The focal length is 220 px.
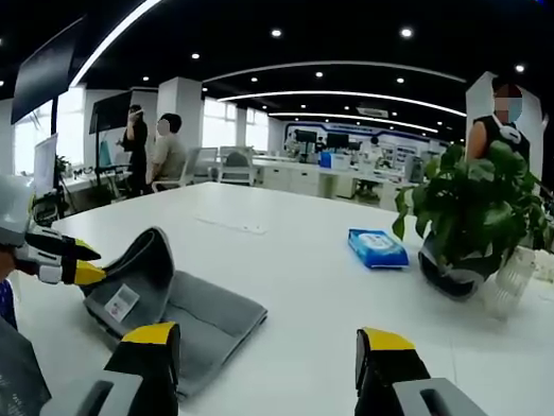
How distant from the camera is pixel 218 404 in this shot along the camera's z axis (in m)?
0.148

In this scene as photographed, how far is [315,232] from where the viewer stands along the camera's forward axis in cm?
64.5

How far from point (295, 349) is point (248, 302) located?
0.095 metres

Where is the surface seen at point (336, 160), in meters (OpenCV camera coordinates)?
(0.885, -0.702, 3.194)

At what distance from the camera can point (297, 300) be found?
0.336 m

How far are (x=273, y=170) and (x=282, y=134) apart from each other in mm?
3366

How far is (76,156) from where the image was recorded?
2753 millimetres

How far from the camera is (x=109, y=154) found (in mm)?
1536

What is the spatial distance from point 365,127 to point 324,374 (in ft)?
20.882

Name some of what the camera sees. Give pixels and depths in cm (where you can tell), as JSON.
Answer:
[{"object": "potted plant", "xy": [472, 218]}, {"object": "blue wipes packet", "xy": [378, 248], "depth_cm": 46.8}, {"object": "white desk", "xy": [318, 302], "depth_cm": 33.1}]

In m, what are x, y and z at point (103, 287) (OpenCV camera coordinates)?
(-0.228, 0.100, 0.217)

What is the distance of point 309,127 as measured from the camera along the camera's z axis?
5861 mm

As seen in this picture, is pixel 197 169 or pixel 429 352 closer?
pixel 429 352

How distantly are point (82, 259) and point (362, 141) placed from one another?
6236 mm

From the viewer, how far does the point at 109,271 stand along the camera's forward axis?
23.2cm

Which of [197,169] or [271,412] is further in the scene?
[197,169]

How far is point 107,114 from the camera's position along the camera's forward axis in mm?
1448

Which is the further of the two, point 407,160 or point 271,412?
point 407,160
